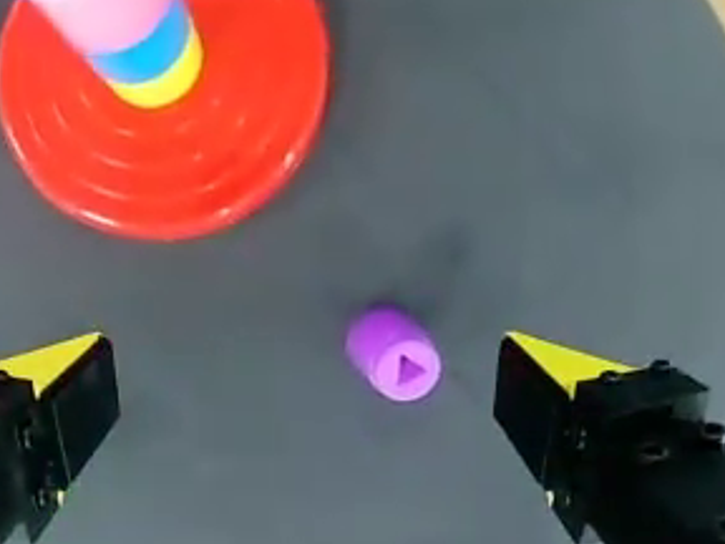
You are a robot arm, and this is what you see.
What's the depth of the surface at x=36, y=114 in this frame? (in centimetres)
approx. 21.0 cm
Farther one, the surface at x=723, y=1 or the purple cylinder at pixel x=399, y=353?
the surface at x=723, y=1
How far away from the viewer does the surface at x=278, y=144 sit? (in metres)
approx. 0.238 m
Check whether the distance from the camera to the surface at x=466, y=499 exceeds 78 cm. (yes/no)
no
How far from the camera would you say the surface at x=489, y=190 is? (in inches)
approx. 11.3 in
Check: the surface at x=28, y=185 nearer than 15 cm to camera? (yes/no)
no
